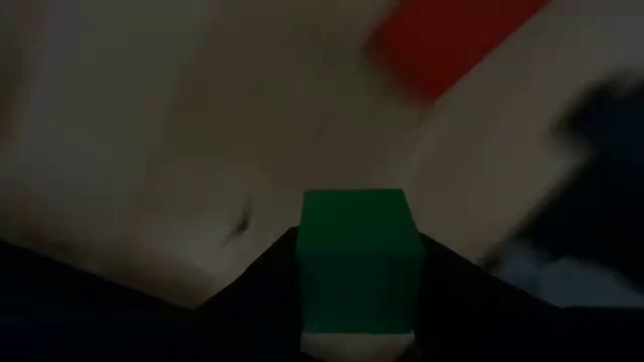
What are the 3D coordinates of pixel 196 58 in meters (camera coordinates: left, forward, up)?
(0.041, 0.103, 0.040)

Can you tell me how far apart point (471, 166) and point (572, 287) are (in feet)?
0.283

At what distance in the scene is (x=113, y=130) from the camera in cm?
11.1

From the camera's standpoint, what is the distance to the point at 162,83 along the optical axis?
0.346 feet

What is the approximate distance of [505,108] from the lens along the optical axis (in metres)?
0.113

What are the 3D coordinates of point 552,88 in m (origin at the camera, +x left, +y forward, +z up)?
(-0.079, 0.111, 0.033)

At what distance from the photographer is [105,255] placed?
132 millimetres

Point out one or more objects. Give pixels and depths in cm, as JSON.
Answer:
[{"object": "green cube", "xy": [359, 258], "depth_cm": 7.6}]

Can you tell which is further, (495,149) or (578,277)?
(578,277)

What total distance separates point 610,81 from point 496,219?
0.201 ft

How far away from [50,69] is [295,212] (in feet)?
0.304

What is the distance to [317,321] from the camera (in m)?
0.084

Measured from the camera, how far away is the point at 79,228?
12.6 cm

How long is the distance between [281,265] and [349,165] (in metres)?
0.056

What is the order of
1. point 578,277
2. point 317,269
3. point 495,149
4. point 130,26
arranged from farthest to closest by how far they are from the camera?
point 578,277 → point 495,149 → point 130,26 → point 317,269

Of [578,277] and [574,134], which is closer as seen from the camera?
[574,134]

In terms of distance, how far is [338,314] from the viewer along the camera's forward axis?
0.083 metres

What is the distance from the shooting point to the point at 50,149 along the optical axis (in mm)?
113
